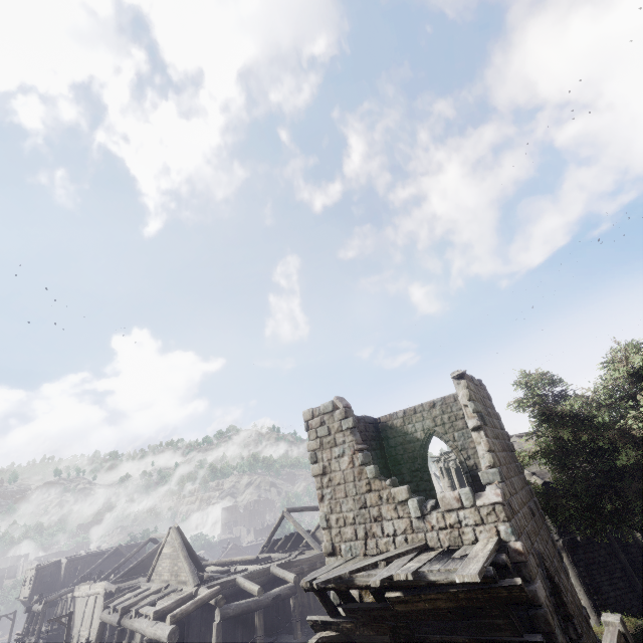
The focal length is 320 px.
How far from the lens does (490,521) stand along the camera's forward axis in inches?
330

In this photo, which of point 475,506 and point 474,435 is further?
point 474,435

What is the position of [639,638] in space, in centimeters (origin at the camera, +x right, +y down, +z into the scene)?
(1430, 1426, 1446)

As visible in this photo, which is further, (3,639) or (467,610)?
(3,639)

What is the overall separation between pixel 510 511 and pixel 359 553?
4.72m

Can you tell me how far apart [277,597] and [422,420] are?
12694 millimetres

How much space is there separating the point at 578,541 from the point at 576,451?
10277 mm

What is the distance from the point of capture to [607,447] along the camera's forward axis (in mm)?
11336

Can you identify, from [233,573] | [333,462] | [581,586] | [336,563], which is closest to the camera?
[336,563]

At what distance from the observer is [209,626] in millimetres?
16828

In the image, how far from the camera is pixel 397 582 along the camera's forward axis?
24.5 ft

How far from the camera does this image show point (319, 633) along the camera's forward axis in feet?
29.6

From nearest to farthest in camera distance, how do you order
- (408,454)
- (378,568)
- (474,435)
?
1. (378,568)
2. (474,435)
3. (408,454)

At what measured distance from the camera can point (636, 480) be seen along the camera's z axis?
11.0 meters

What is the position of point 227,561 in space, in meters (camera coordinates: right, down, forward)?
(-7.51, 19.17, 25.72)

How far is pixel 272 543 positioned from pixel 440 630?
24526 millimetres

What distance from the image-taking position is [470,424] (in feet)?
34.9

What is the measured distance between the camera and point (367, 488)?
34.8 feet

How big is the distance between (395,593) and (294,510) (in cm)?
2317

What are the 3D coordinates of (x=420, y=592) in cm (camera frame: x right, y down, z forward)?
(223, 610, 725)

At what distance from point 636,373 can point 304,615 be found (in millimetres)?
22385

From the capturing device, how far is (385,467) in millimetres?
15570

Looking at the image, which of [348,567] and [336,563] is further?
[336,563]
